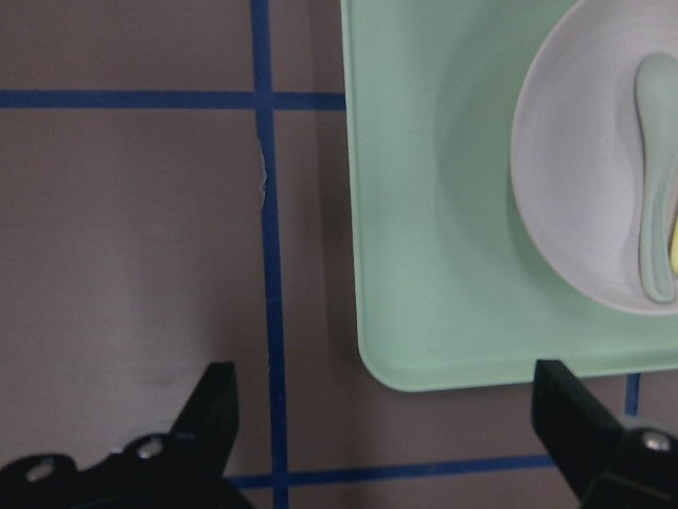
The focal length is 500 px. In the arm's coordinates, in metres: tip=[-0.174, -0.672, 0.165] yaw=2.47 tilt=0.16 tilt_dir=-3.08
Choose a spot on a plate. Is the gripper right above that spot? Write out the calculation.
Plate: at (577, 138)
Spot straight below the gripper: (344, 293)
Offset right in the picture: about 0.138 m
Offset up in the picture: about 0.090 m
Picture right, in the arm's axes = (cos(yaw), sin(yaw)) = (cos(2.47), sin(2.47)) = (-0.783, 0.622)
Picture up, in the arm's axes = (-sin(yaw), cos(yaw)) = (-0.622, -0.783)
Move = offset right * picture right + offset up * picture up = 0.138 * (-0.783, 0.622) + 0.090 * (-0.622, -0.783) = (-0.164, 0.015) m
New position = tip + move = (-0.174, -0.672) + (-0.164, 0.015) = (-0.338, -0.657) m
Length of the move = sqrt((-0.164)^2 + 0.015^2) = 0.165 m
Lined up (within 0.02 m)? 0.165 >= 0.02, so no
